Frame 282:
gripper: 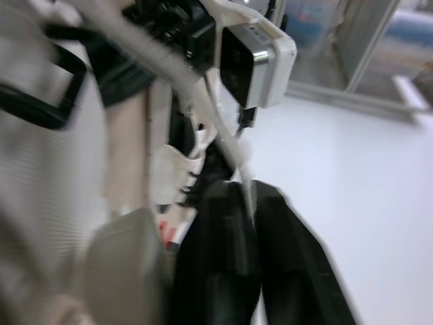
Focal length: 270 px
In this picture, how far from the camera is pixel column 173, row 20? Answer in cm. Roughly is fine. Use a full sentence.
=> As far as I can tell, pixel column 173, row 20 is 15 cm from the camera.
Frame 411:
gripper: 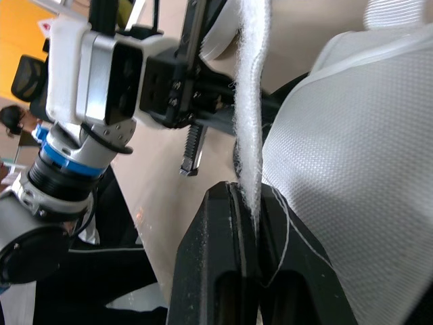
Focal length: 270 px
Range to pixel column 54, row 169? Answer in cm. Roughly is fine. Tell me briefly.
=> The camera depth at pixel column 54, row 169 is 23 cm.
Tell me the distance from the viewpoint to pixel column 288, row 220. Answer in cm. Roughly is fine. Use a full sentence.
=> The camera sees pixel column 288, row 220 at a depth of 7 cm.
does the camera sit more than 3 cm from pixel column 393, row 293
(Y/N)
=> Y.
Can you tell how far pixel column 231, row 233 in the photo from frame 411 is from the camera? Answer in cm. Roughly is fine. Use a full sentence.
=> The camera is separated from pixel column 231, row 233 in the photo from frame 411 by 6 cm.
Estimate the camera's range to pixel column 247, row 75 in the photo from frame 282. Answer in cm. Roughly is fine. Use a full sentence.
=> Relative to the camera, pixel column 247, row 75 in the photo from frame 282 sits at a depth of 15 cm.
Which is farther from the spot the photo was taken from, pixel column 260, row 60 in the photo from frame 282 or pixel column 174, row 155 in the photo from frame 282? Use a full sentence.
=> Seen from the camera, of pixel column 260, row 60 in the photo from frame 282 and pixel column 174, row 155 in the photo from frame 282 the further one is pixel column 174, row 155 in the photo from frame 282.
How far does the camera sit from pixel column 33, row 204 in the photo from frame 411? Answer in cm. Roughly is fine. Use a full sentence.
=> Pixel column 33, row 204 in the photo from frame 411 appears at a camera distance of 23 cm.
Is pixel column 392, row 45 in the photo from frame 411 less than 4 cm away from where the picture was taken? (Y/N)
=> N.
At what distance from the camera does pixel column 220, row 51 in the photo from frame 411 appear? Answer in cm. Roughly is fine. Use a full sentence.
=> Pixel column 220, row 51 in the photo from frame 411 appears at a camera distance of 27 cm.
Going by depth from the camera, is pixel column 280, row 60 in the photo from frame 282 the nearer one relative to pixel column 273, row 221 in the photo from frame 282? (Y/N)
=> N.
